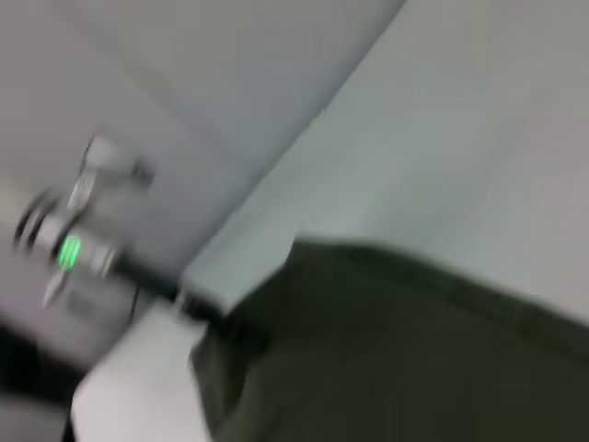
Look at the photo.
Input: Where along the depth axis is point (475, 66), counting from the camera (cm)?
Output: Roughly 62.3 cm.
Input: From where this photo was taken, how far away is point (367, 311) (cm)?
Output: Its depth is about 45.8 cm.
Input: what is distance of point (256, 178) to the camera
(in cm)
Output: Estimated at 87.9 cm.
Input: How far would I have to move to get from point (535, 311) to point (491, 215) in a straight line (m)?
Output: It's about 0.107 m.
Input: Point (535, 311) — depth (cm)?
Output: It's about 35.3 cm away.
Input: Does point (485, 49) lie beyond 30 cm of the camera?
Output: yes
